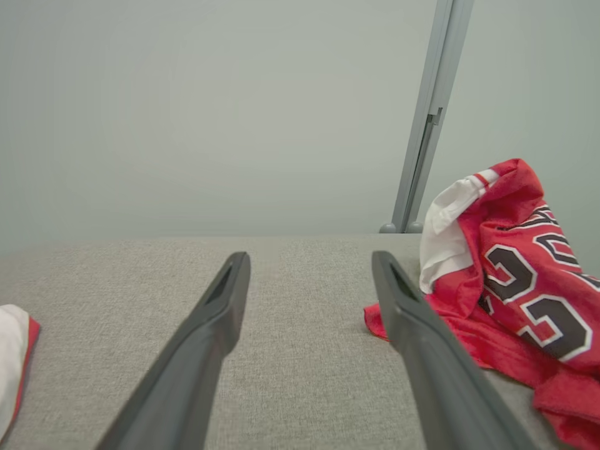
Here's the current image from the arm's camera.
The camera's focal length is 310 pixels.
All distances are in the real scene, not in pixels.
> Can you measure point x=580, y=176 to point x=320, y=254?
distance from point x=580, y=176 to point x=320, y=254 is roughly 74.5 cm
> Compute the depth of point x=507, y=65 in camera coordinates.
From the lens, point x=507, y=65 is about 56.2 cm away.
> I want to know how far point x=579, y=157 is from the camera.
In camera coordinates, point x=579, y=157 has a depth of 66.3 cm.
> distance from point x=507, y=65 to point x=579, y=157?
Point x=579, y=157 lies at a distance from point x=507, y=65 of about 31.0 cm.
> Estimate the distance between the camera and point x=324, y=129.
The distance from the camera to point x=324, y=129 is 59.1 cm.
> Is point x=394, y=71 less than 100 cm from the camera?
yes
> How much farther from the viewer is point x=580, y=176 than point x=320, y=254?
How much farther point x=580, y=176 is than point x=320, y=254 from the camera: 32.7 cm.
